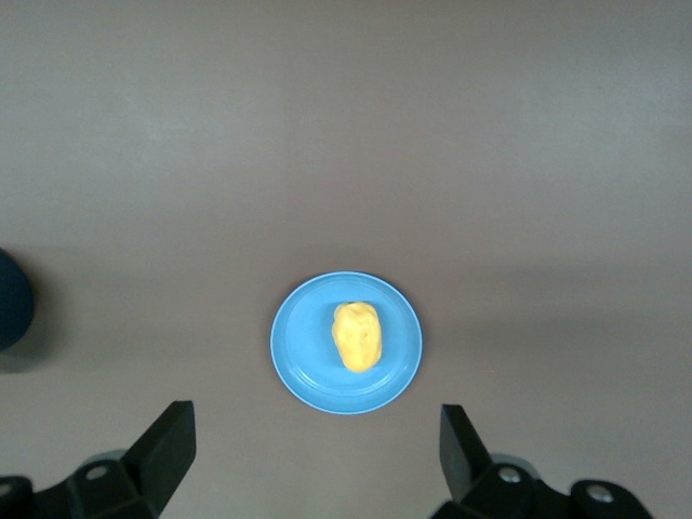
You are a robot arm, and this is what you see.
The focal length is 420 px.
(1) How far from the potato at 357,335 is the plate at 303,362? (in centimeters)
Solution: 10.5 centimeters
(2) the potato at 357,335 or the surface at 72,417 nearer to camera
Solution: The potato at 357,335
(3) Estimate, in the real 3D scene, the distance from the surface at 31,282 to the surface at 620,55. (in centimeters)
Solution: 80.8 centimeters
